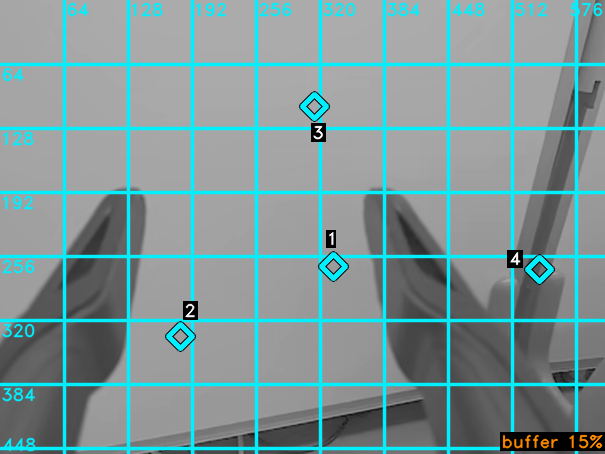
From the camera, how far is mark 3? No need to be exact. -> ~589 millimetres
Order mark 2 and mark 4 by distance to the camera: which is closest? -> mark 2
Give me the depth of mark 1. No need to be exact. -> ~686 millimetres
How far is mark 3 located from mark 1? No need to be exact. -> ~193 millimetres
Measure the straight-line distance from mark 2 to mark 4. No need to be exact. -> ~483 millimetres
